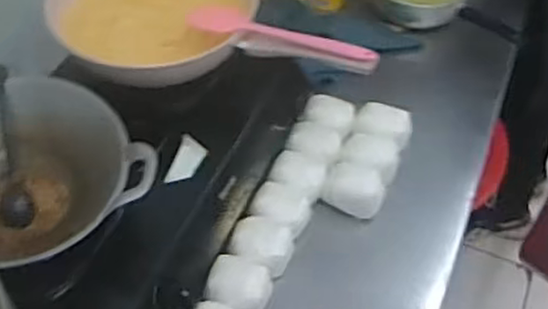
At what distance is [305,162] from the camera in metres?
1.02

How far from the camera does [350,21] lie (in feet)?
4.11

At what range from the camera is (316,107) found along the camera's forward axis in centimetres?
108.6

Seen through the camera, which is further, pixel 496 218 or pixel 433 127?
pixel 496 218

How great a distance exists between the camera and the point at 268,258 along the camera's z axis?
89.8 cm

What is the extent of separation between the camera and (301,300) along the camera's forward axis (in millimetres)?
1040

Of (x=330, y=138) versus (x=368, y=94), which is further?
(x=368, y=94)

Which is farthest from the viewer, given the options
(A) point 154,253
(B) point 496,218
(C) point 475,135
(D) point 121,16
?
(B) point 496,218

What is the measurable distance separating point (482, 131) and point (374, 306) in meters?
0.33

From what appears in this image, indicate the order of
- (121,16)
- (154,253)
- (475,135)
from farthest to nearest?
(475,135), (121,16), (154,253)

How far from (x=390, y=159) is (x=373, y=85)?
200 millimetres

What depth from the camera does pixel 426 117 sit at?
1.12m

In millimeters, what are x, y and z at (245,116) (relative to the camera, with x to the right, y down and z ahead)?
(-43, -57, 994)

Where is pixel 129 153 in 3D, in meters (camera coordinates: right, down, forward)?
(-0.172, -0.002, 0.784)

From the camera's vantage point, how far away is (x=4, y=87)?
2.813ft

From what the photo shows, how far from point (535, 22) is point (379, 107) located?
0.52m

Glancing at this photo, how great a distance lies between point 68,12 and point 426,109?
23.41 inches

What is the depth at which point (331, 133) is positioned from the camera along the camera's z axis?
105.7cm

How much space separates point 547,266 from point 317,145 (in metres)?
0.67

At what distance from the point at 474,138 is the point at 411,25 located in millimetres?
273

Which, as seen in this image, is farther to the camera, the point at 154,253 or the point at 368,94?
the point at 368,94

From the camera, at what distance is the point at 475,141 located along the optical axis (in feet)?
3.59

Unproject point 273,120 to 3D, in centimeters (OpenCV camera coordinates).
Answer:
(-0.1, -5.2, 102.3)
